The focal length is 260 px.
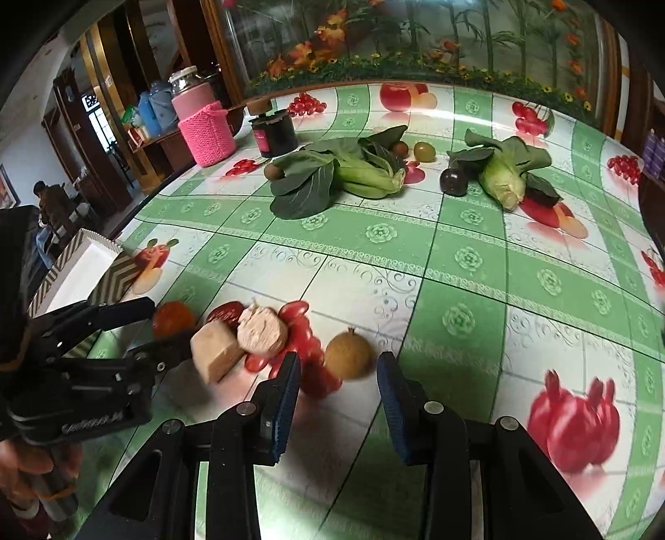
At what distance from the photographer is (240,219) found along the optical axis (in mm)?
234

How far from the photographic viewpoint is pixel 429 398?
11.6cm

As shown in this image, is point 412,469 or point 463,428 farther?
point 412,469

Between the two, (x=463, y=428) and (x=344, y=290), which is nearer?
(x=463, y=428)

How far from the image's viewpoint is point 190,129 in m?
0.30

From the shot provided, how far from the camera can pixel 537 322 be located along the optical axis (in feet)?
0.41

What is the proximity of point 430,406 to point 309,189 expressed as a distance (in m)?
0.20

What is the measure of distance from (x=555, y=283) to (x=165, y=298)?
31.8 centimetres

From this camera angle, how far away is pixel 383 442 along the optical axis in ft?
0.35

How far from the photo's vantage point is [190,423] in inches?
4.89

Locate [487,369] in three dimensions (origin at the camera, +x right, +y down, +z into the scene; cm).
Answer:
(8.3, 4.1, 11.7)

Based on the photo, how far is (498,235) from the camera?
171mm

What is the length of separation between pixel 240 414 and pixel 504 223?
22.9cm

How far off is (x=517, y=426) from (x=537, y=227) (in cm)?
19.7

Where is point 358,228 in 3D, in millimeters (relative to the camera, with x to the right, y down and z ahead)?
(18, -52, 196)

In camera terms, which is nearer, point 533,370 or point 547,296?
point 533,370

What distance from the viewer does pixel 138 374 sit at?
3.68 inches
